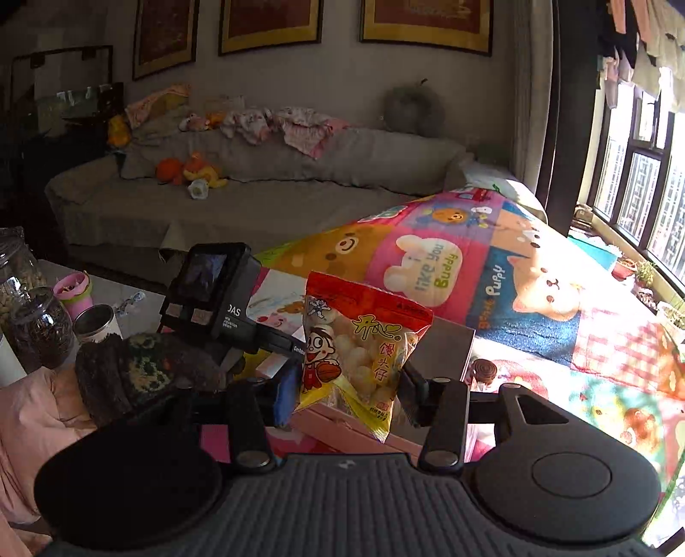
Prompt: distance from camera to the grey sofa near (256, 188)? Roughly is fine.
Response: Around 1.44 metres.

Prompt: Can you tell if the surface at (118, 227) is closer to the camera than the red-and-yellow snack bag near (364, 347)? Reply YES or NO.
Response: NO.

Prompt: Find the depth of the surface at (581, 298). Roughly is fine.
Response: Maybe 0.46 metres.

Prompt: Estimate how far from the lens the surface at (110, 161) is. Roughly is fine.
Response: About 1.65 metres.

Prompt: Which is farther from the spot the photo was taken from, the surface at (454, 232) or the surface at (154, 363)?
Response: It would be the surface at (454, 232).

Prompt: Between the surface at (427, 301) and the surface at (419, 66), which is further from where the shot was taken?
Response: That would be the surface at (419, 66).

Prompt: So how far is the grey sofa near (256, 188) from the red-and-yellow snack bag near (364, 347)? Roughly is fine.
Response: approx 1.48 metres

